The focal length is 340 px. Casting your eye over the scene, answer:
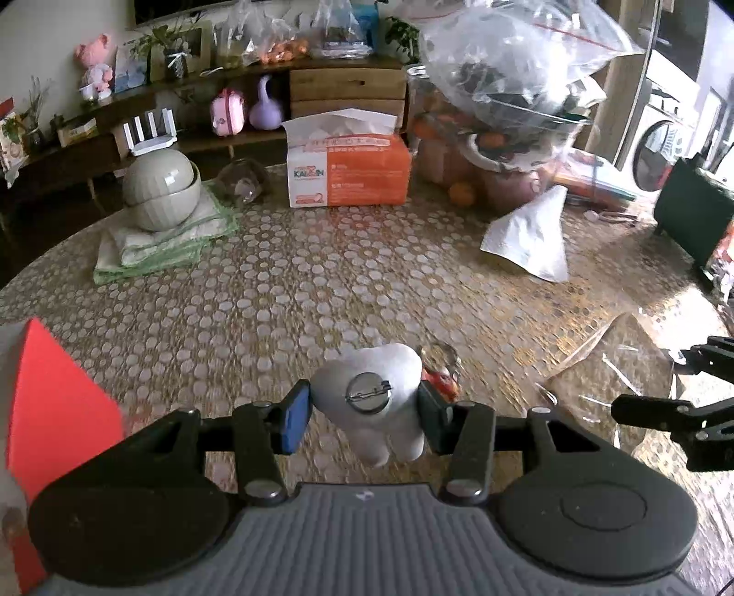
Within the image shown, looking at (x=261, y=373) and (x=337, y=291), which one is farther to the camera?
(x=337, y=291)

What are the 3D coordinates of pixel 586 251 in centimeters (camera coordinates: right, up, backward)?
(27.4, 6.6, -35.5)

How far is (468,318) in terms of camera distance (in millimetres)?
276

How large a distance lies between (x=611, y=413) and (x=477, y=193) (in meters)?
0.297

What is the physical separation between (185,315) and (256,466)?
0.236 meters

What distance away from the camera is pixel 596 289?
0.311 meters

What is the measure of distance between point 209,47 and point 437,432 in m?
1.816

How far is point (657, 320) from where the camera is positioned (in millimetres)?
285

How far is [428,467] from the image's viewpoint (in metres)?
0.193

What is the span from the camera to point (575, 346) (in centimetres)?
26.0

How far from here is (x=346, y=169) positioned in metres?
0.338

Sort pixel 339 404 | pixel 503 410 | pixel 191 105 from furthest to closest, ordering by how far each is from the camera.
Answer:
pixel 191 105
pixel 503 410
pixel 339 404

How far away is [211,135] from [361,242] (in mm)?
1451

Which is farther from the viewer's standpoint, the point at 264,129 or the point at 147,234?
the point at 264,129

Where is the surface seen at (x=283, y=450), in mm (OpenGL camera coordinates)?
(-25, -45, -98)

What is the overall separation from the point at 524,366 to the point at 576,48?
1.019 ft

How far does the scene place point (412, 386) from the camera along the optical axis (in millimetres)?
142

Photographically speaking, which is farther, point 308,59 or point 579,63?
point 308,59

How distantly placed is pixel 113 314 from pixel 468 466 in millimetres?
320

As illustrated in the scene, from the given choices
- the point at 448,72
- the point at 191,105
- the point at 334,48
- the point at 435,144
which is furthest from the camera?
the point at 191,105

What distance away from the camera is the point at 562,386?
0.615 ft

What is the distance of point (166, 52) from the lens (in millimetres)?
1073

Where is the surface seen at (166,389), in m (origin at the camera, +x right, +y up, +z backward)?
(-0.144, -0.061, -0.217)
